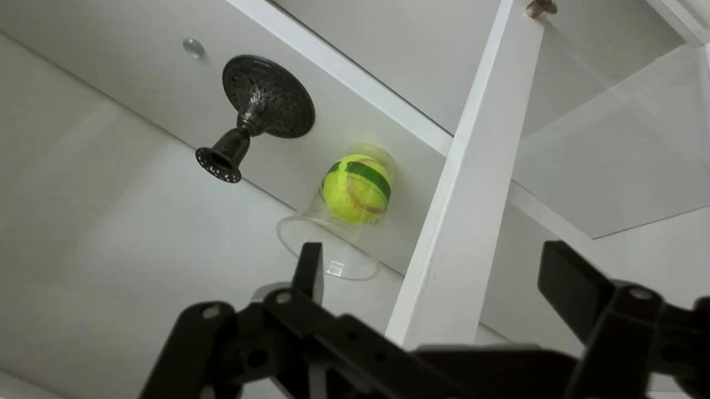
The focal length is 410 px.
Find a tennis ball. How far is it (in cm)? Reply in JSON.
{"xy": [356, 189], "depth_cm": 34.3}
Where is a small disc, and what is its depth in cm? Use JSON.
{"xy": [192, 47], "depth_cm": 35.4}
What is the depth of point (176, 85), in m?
0.410
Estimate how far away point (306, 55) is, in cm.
32.1
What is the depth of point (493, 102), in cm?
35.2
